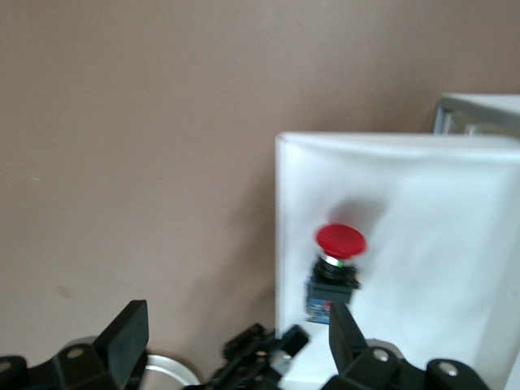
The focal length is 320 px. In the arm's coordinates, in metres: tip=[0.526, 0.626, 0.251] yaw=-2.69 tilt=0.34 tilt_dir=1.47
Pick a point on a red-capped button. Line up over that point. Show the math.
Red-capped button: at (340, 241)
Spot straight below the gripper: (288, 164)
Offset right in the picture ≈ 0.055 m
Offset up in the picture ≈ -0.006 m
Picture right, in the arm's axes = (cos(yaw), sin(yaw)) = (cos(-2.69), sin(-2.69)) = (-0.900, -0.436)
Picture up, in the arm's axes = (-sin(yaw), cos(yaw)) = (0.436, -0.900)
Move = offset right × picture right + offset up × picture up = 0.055 × (-0.900, -0.436) + (-0.006) × (0.436, -0.900) = (-0.052, -0.019) m
New position = tip + move = (0.526, 0.626) + (-0.052, -0.019) = (0.474, 0.607) m
Distance to move = √((-0.052)² + (-0.019)²) = 0.055 m
Lined up before the move (within 0.02 m)? 0.055 ≥ 0.02, so no
